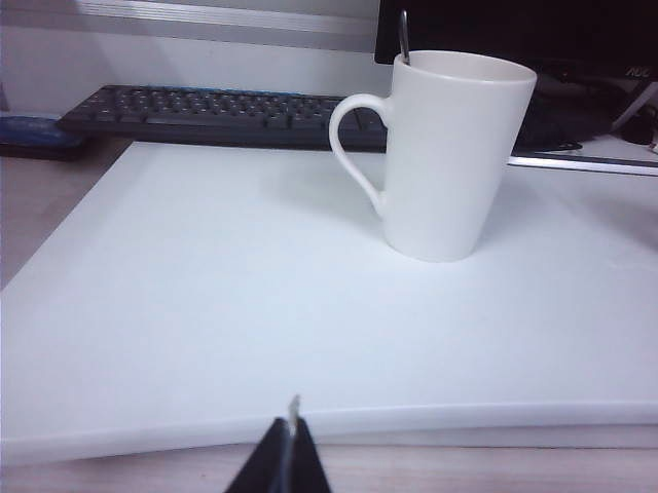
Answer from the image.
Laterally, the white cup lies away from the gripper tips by 75 millimetres right.
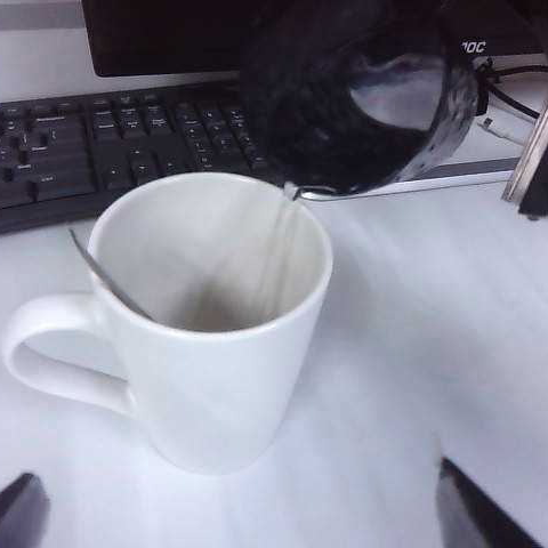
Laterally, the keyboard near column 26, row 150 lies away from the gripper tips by 174 millimetres left.
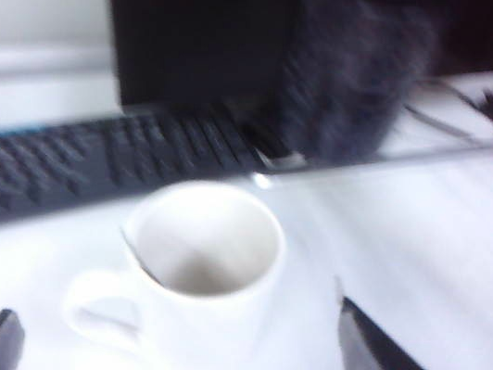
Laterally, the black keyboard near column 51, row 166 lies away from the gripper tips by 157 millimetres left.
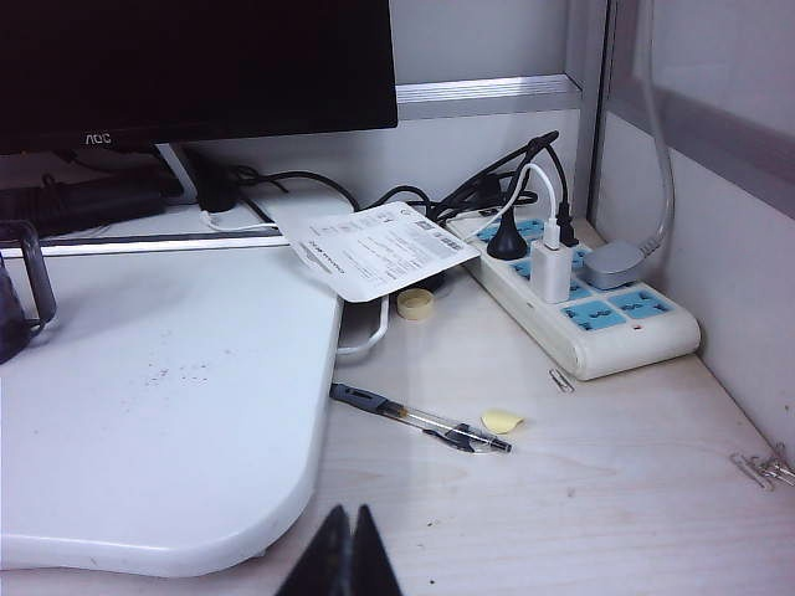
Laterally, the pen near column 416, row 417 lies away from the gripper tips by 12 millimetres right.
